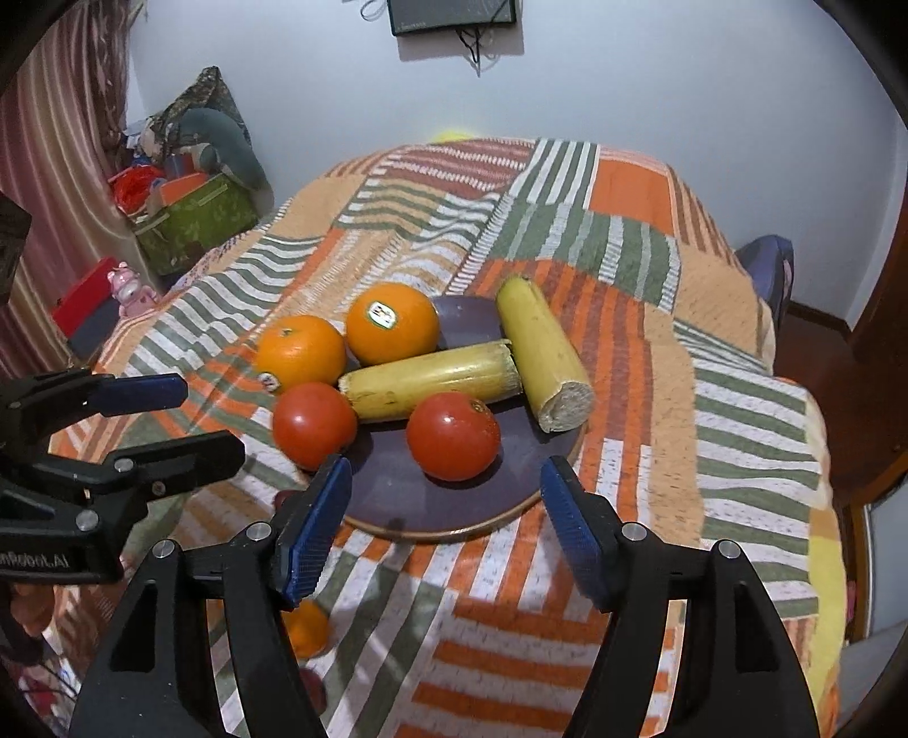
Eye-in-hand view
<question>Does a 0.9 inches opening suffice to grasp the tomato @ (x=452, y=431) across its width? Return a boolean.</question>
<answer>False</answer>
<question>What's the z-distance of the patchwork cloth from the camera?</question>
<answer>5 inches.</answer>
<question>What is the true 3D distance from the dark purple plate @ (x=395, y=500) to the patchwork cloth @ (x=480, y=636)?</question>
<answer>3 inches.</answer>
